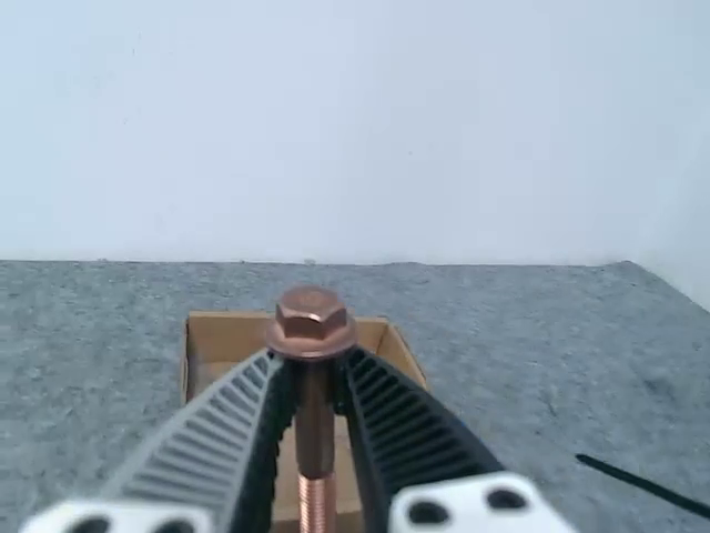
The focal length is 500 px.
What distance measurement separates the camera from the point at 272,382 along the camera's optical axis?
10.4cm

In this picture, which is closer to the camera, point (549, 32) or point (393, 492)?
point (393, 492)

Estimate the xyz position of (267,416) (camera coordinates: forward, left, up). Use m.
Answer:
(0.095, 0.016, -0.028)

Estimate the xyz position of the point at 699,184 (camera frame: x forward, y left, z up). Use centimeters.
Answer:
(62.1, -42.8, 10.8)

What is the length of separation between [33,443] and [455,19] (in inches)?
17.01

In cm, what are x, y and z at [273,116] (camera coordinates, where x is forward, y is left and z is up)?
(42.3, 6.8, 13.1)

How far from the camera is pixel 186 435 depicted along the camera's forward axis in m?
0.09

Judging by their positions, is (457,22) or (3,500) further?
(457,22)

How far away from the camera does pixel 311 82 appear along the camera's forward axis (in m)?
0.42

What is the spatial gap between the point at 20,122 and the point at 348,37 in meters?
0.26

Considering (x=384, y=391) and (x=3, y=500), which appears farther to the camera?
(x=3, y=500)

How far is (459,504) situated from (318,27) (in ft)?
1.29

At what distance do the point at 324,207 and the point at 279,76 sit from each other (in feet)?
0.44

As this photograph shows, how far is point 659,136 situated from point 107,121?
56.8 centimetres

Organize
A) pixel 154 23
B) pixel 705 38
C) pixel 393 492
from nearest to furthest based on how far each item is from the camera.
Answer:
pixel 393 492
pixel 154 23
pixel 705 38

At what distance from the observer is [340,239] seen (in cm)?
52.4

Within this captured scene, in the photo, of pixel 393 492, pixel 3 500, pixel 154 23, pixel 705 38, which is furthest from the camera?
pixel 705 38

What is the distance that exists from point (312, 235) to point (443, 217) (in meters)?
0.15

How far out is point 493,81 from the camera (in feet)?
1.53

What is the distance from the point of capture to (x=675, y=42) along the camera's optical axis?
1.646 feet

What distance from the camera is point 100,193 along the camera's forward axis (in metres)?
0.42

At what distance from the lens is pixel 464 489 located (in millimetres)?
74

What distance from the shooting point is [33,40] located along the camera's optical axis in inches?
13.34
